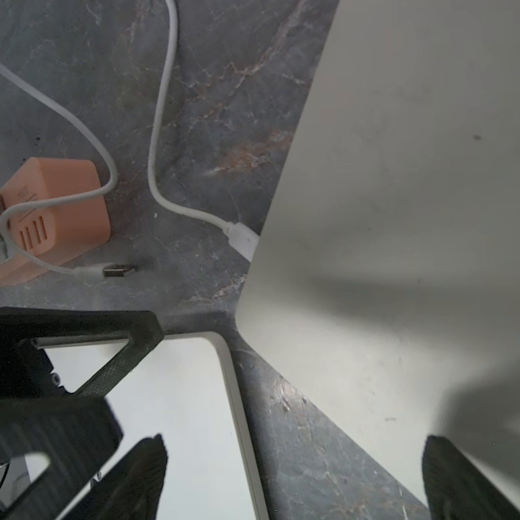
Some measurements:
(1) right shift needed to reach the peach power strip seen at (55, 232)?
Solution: No
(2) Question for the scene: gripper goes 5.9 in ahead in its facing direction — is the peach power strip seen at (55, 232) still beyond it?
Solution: No
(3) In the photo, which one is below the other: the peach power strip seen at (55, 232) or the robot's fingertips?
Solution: The robot's fingertips
